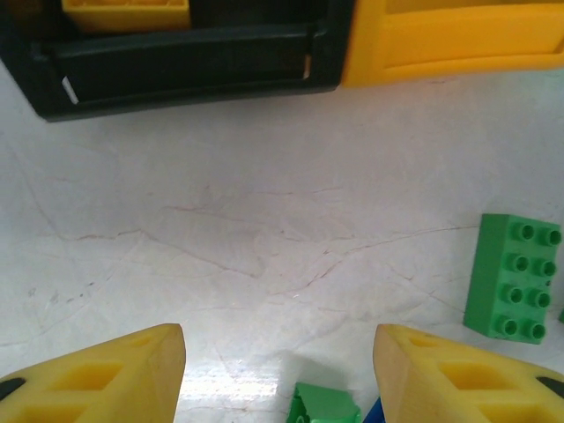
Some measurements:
(1) Which way, up or down in the wrist camera picture, should the jaws move so they point straight at the black bin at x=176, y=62?
Solution: Up
(2) For alignment with the yellow brick, how much vertical motion in the tool frame does the gripper need?
Solution: Up by 3.3 in
(3) Is the yellow brick rightward of where the gripper currently is? Answer yes or no.
Solution: No
(4) Is the black bin sitting left or right of the fingertips?
Solution: Left
